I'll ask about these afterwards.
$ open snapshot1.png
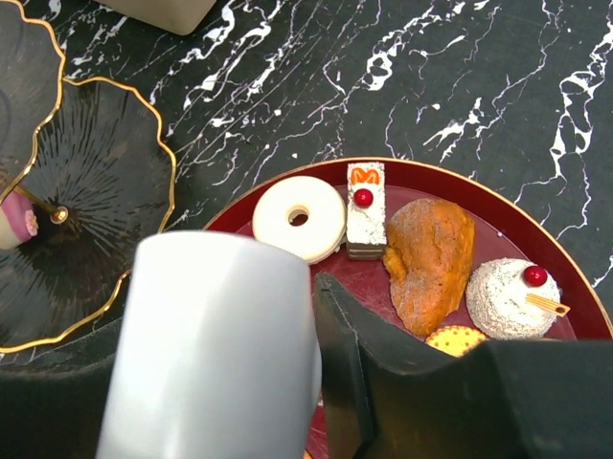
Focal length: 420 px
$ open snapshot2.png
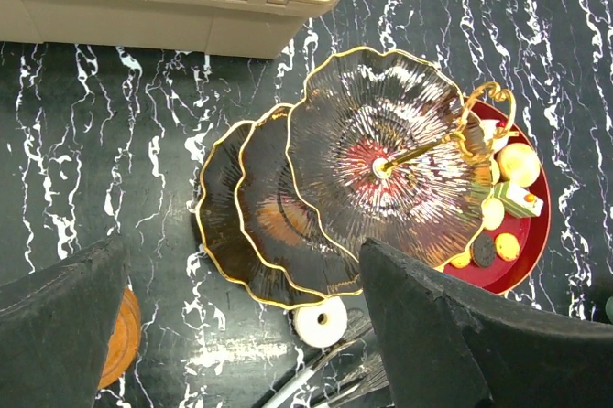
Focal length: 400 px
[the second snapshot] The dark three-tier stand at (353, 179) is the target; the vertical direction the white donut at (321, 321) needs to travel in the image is up.
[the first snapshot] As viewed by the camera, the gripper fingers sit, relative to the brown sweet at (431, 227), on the left.
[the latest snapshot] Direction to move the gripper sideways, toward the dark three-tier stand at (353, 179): right.
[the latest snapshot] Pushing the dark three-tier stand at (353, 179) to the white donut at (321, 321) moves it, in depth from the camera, farther
